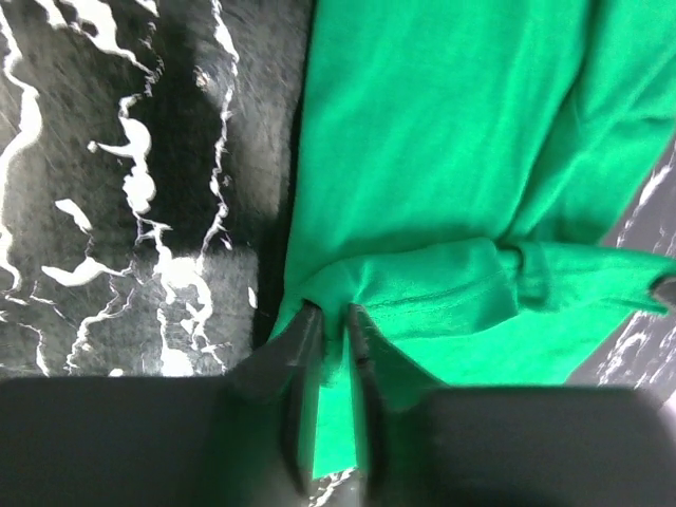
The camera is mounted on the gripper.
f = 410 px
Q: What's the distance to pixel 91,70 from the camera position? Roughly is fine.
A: about 11 cm
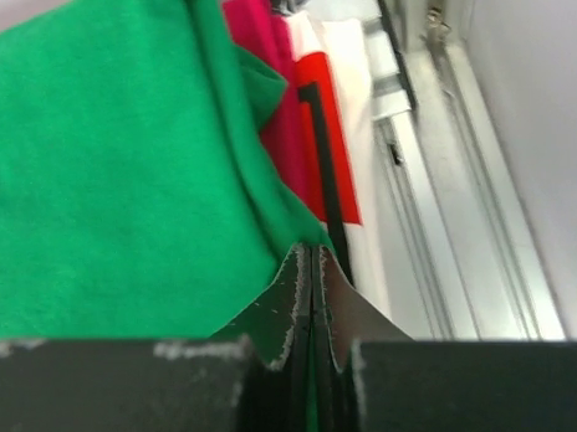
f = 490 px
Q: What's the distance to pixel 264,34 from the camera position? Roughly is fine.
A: about 18 cm
